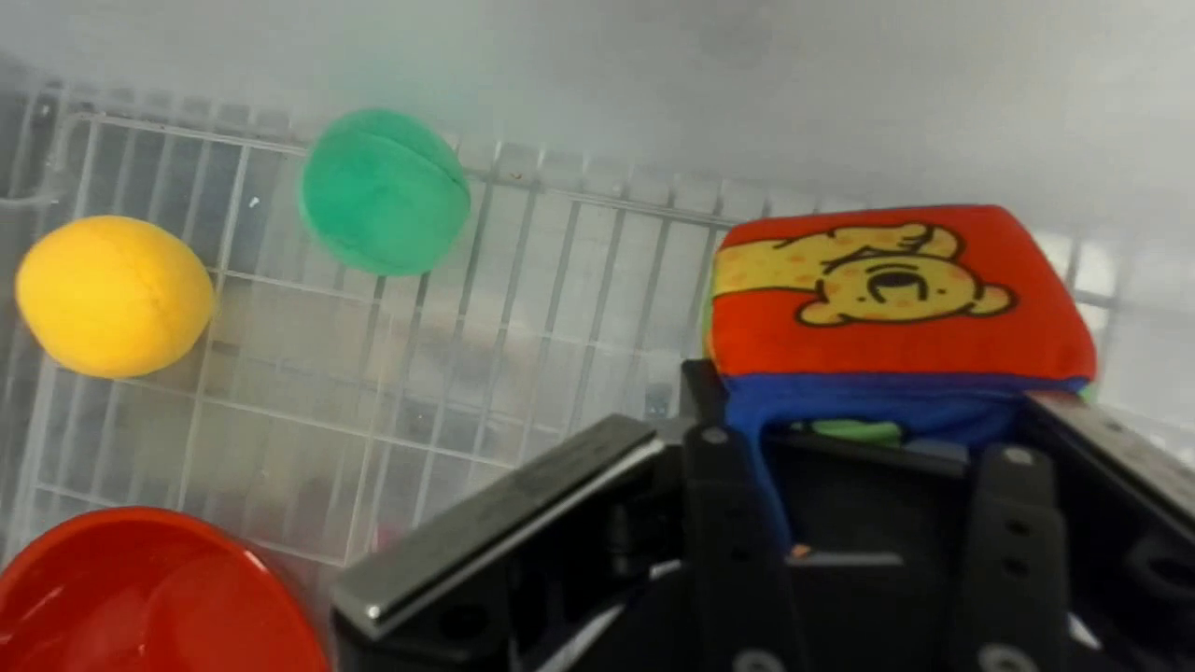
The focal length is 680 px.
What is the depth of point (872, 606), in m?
0.085
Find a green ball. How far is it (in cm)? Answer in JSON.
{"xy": [386, 192], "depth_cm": 25.0}
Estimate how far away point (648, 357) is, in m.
0.292
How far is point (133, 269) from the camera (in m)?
0.263
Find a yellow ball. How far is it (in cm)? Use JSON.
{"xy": [116, 297], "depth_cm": 26.1}
